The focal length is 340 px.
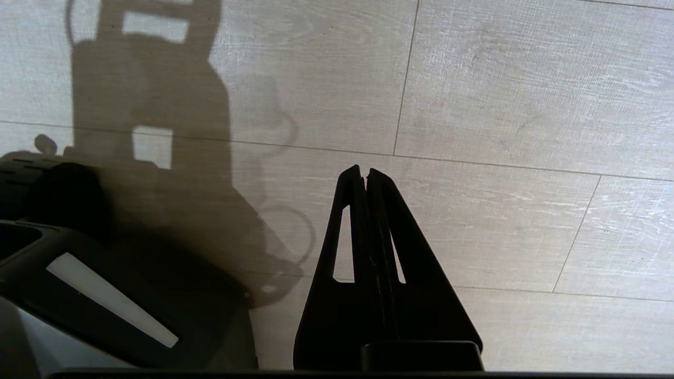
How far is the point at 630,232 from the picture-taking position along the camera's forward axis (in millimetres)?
500

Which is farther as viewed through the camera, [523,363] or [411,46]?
[523,363]

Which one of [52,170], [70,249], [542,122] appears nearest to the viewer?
[70,249]

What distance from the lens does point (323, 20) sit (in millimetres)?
384

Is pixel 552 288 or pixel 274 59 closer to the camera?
pixel 274 59

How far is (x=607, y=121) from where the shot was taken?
17.07 inches

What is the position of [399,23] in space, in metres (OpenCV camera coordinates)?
(0.071, -0.190, 0.386)

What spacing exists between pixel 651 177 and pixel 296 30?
517mm

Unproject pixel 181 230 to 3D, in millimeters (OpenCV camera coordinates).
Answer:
(-222, 58, 485)

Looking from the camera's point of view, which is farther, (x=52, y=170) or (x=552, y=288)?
(x=552, y=288)

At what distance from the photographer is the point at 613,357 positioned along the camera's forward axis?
1.975 feet

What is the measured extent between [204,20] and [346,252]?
346 millimetres

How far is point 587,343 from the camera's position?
588mm

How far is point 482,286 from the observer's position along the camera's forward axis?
531 millimetres

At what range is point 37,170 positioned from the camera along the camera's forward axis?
363mm

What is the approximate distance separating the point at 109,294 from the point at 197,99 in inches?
9.51

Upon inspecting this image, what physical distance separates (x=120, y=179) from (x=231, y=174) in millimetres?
149

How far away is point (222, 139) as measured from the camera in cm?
43.5

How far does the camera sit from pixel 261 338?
1.857 feet

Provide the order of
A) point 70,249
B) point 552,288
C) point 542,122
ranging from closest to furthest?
point 70,249, point 542,122, point 552,288

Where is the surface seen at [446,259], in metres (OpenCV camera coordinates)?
(0.164, 0.104, 0.511)

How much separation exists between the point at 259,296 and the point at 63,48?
16.06 inches

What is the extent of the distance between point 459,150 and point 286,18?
26.7cm
